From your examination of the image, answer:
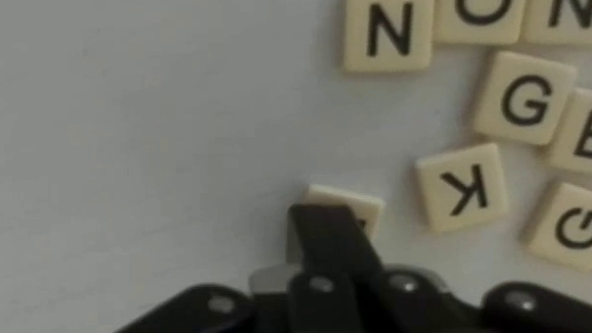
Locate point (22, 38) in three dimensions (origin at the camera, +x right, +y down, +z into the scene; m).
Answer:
(-0.062, -0.029, 0.156)

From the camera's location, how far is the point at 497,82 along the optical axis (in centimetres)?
16.8

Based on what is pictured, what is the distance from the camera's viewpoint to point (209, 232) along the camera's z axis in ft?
0.581

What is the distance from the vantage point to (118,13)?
157 mm

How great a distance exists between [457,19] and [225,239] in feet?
0.243

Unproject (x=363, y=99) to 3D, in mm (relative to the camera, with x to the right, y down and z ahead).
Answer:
(15, -16, 170)

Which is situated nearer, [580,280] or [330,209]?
[330,209]

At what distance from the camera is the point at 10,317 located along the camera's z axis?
0.179 meters

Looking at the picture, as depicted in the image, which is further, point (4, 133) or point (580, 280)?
point (580, 280)

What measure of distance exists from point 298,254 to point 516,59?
65 mm

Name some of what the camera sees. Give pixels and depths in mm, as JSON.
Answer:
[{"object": "letter tile", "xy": [348, 196], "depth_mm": 176}]

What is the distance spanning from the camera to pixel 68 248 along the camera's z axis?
0.175 metres

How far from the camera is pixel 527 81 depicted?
16.9cm

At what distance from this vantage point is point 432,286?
0.133 meters

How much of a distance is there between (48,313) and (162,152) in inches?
2.13

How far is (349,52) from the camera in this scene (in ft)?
0.533

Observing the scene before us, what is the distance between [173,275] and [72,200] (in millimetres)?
32
